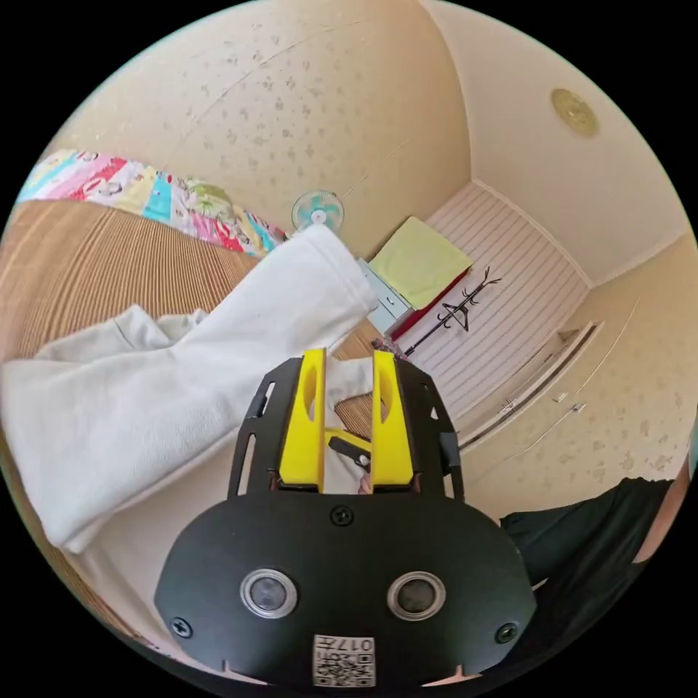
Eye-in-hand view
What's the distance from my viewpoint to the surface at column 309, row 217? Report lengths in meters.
It's roughly 2.058 meters from the lens.
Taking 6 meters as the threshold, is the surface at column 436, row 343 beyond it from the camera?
Nope.
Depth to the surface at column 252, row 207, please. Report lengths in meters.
That's 1.884 meters.
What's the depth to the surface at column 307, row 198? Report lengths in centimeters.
That's 189.1 centimeters.
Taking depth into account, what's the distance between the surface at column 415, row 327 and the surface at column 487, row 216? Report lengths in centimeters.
I'd say 302.0 centimeters.
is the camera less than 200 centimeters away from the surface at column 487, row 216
Nope.
